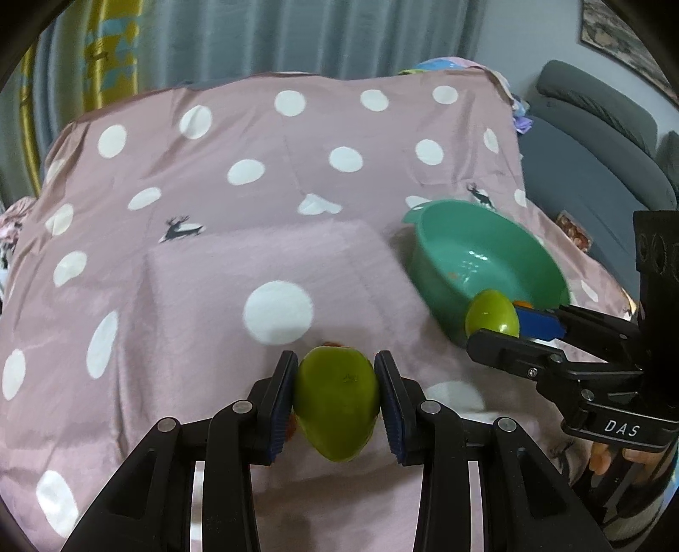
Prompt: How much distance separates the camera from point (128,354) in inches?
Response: 6.4 in

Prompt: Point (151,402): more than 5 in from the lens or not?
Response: yes

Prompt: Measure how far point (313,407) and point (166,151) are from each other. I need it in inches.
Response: 20.8 in

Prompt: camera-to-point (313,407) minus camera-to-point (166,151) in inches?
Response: -11.2 in

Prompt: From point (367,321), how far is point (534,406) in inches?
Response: 7.9 in

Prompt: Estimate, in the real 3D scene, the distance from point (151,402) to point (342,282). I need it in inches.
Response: 8.5 in

